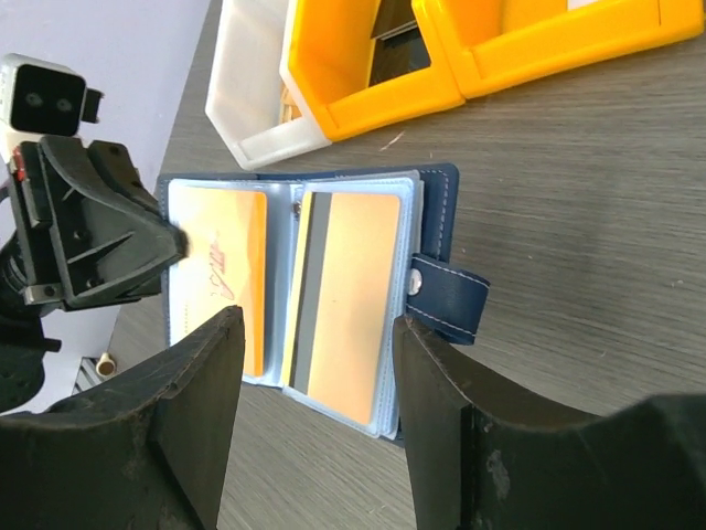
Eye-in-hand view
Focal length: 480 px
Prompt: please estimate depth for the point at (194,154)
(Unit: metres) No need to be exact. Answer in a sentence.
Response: The point at (194,154) has a depth from the camera of 0.61 metres.

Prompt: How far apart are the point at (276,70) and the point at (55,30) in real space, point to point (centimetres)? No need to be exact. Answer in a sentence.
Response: The actual distance between the point at (276,70) and the point at (55,30) is close to 35 centimetres.

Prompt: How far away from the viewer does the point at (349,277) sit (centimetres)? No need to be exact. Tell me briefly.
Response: The point at (349,277) sits 18 centimetres from the camera.

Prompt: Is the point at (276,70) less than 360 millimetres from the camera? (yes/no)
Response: No.

